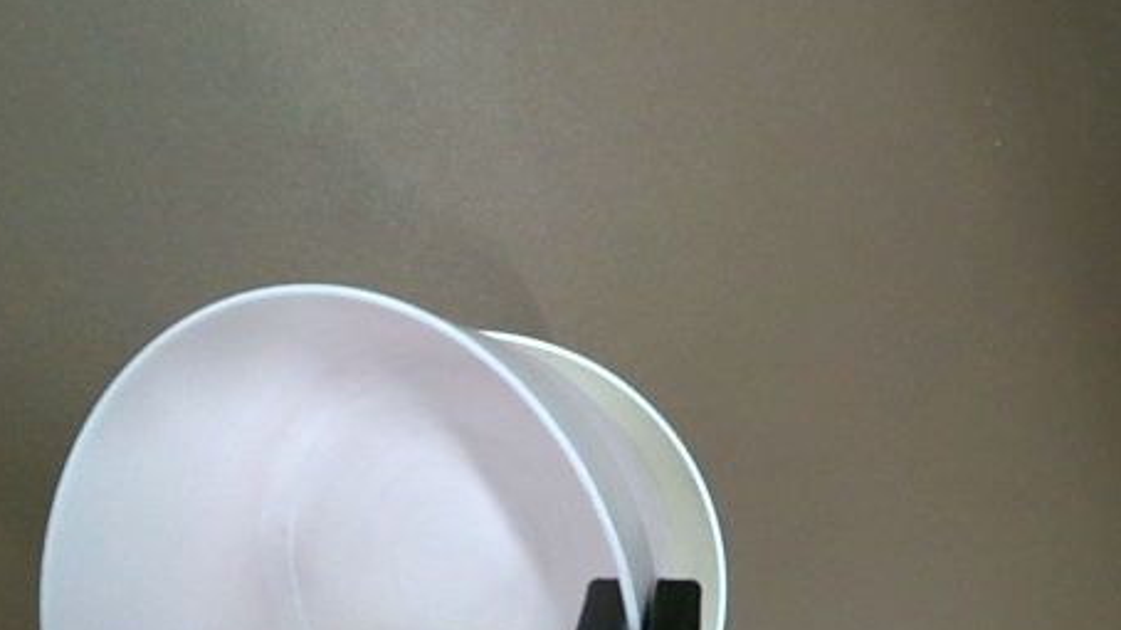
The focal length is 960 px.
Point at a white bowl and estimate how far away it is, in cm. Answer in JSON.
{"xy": [337, 500], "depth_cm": 19.4}
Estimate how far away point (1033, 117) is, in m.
0.328
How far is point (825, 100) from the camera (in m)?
0.302
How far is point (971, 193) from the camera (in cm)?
31.9
